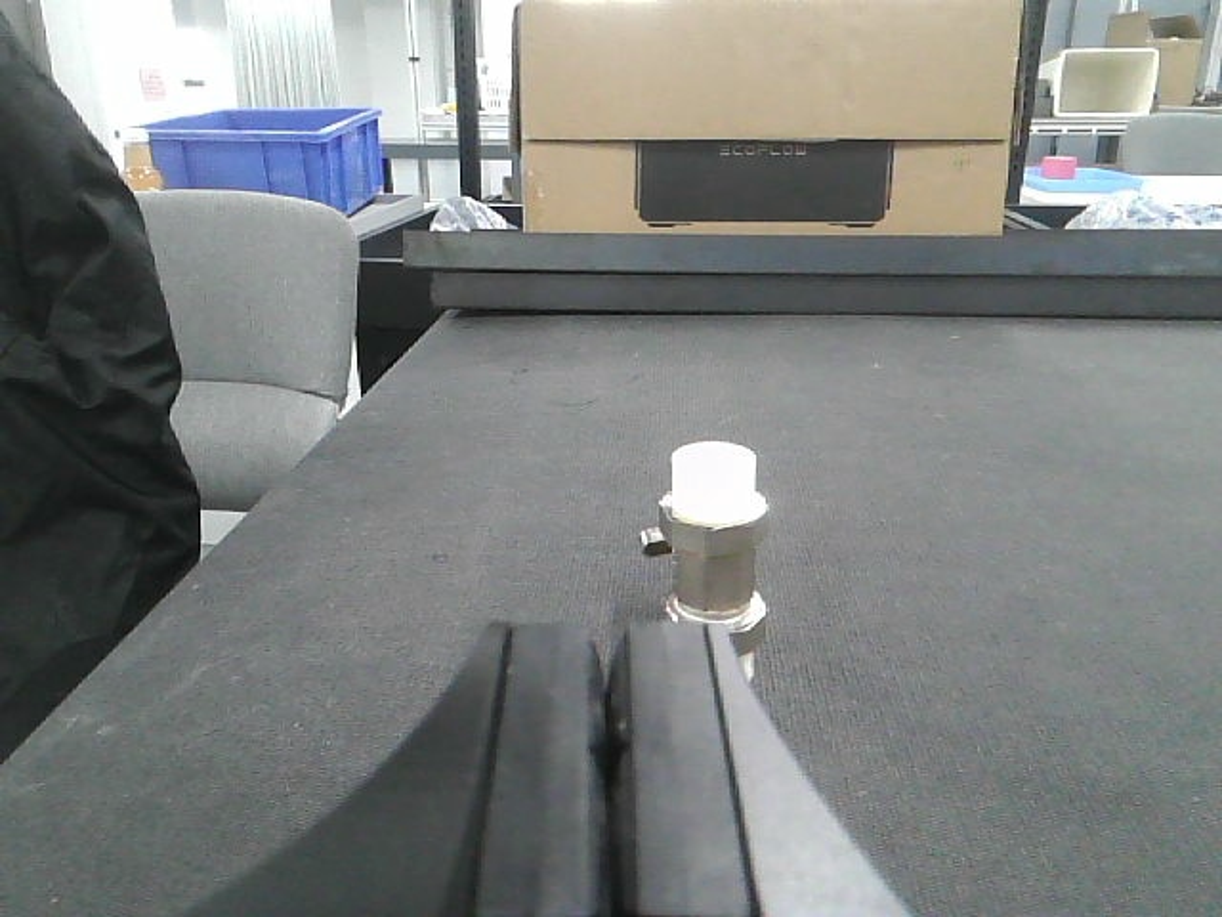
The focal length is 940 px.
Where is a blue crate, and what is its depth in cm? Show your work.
Location: (316, 153)
Endpoints: (155, 161), (380, 161)
Span in the image = 380 - 155 = 225 px
Physical span: about 37.4 cm
Distance from the camera = focal length * physical span / span in the image = 940 * 37.4 / 225 = 156.2 cm
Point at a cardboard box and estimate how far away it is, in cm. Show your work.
Location: (676, 115)
Endpoints: (518, 117), (1011, 117)
Span in the image = 1011 - 518 = 493 px
Physical span: about 45.7 cm
Distance from the camera = focal length * physical span / span in the image = 940 * 45.7 / 493 = 87.1 cm
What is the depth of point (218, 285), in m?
1.182
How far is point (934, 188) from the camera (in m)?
0.891
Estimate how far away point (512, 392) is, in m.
0.686
